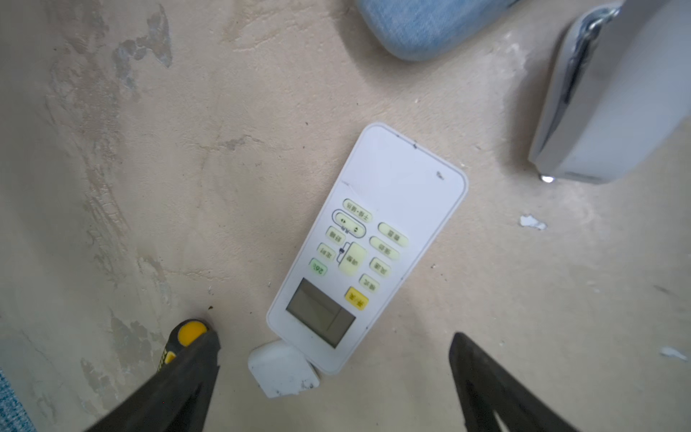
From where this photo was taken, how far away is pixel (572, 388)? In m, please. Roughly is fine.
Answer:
0.12 metres.
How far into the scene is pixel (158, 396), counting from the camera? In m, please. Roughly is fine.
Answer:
0.06 metres.
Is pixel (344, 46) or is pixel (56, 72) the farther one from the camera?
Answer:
Pixel (56, 72).
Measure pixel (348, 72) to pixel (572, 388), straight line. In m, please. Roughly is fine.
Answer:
0.19 metres.
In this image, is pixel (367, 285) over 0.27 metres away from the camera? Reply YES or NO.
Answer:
NO.
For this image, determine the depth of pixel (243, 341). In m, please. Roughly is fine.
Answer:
0.18 metres.
